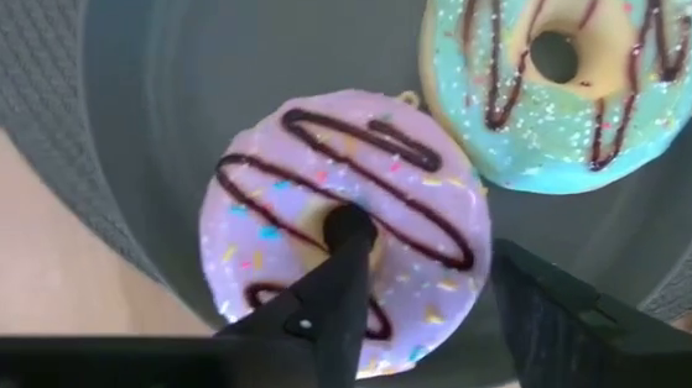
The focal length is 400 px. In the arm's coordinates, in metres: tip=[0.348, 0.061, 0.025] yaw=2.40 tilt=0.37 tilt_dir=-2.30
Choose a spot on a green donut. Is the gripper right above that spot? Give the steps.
Green donut: at (563, 68)
Going straight down, the gripper lands at: (436, 268)
Gap right in the image ≈ 0.043 m
Gap up in the image ≈ 0.061 m
Image right, in the arm's axes = (cos(yaw), sin(yaw)) = (cos(2.40), sin(2.40)) = (-0.737, 0.675)
Image up, in the arm's axes = (-sin(yaw), cos(yaw)) = (-0.675, -0.737)
Move = gap right · image right + gap up · image up = 0.043 · (-0.737, 0.675) + 0.061 · (-0.675, -0.737) = (-0.073, -0.016) m
Goal = tip + move = (0.348, 0.061) + (-0.073, -0.016) = (0.275, 0.045) m
Length of the move = √((-0.073)² + (-0.016)²) = 0.075 m
Lined up (within 0.02 m)? 0.075 ≥ 0.02, so no
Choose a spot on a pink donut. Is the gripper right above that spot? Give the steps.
Pink donut: at (347, 224)
Going straight down, the gripper lands at: (436, 268)
Gap right in the image ≈ -0.022 m
Gap up in the image ≈ 0.012 m
Image right, in the arm's axes = (cos(yaw), sin(yaw)) = (cos(2.40), sin(2.40)) = (-0.737, 0.675)
Image up, in the arm's axes = (-sin(yaw), cos(yaw)) = (-0.675, -0.737)
Move = gap right · image right + gap up · image up = -0.022 · (-0.737, 0.675) + 0.012 · (-0.675, -0.737) = (0.008, -0.024) m
Goal = tip + move = (0.348, 0.061) + (0.008, -0.024) = (0.356, 0.037) m
Length of the move = √(0.008² + (-0.024)²) = 0.025 m
Lined up (within 0.02 m)? 0.025 ≥ 0.02, so no
